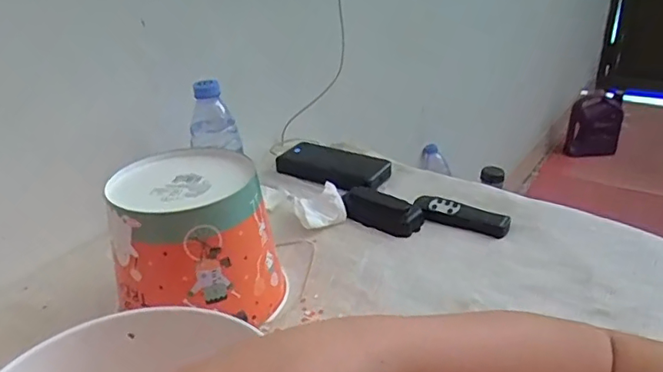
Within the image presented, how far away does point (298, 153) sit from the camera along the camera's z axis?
81.7 centimetres

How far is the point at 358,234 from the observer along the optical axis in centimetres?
63.6

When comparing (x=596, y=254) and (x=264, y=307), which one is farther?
(x=596, y=254)

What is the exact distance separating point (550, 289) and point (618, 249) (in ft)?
0.375

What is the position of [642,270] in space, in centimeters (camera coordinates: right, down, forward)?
(31.8, 8.6, 55.4)

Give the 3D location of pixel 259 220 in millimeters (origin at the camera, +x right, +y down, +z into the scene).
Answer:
(-65, 31, 488)

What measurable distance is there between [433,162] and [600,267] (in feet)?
3.174

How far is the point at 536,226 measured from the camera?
62.4 centimetres

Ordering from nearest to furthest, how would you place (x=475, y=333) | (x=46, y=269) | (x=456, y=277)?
1. (x=475, y=333)
2. (x=456, y=277)
3. (x=46, y=269)

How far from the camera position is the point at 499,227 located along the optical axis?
0.621 m

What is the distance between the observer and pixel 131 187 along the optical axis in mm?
475

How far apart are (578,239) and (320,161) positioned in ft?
1.177

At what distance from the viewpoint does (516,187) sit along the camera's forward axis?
8.341 ft

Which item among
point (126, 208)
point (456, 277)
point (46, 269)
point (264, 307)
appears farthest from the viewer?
point (46, 269)

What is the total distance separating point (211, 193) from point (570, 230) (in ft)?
1.340

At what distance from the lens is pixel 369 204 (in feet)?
2.163

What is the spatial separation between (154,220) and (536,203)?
1.508 ft

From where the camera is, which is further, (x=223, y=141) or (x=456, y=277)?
(x=223, y=141)

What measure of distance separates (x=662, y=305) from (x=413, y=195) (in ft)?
1.024

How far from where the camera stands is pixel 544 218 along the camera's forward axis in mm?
636

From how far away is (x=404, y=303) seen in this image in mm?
527

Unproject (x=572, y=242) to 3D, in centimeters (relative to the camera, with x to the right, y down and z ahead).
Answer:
(26.5, 6.2, 59.6)

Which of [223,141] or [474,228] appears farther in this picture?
[223,141]
